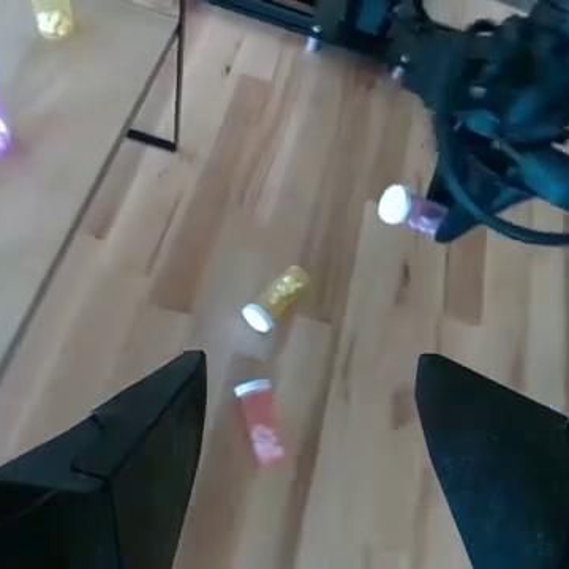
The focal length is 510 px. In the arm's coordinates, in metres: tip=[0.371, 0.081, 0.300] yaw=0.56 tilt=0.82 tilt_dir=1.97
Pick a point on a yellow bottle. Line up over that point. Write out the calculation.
Yellow bottle: at (280, 297)
Where the gripper would land: (220, 492)
Offset right in the image: about 0.044 m
Offset up in the image: about 0.159 m
Image right, in the arm's axes = (cos(yaw), sin(yaw)) = (cos(0.56), sin(0.56)) = (0.847, 0.531)
Image up, in the arm's axes = (-sin(yaw), cos(yaw)) = (-0.531, 0.847)
Move = offset right * image right + offset up * image up = 0.044 * (0.847, 0.531) + 0.159 * (-0.531, 0.847) = (-0.047, 0.158) m
Target = tip + move = (0.371, 0.081) + (-0.047, 0.158) = (0.324, 0.239) m
Distance to move = sqrt((-0.047)^2 + 0.158^2) = 0.165 m
Lined up before moving (within 0.02 m)? 0.165 >= 0.02, so no
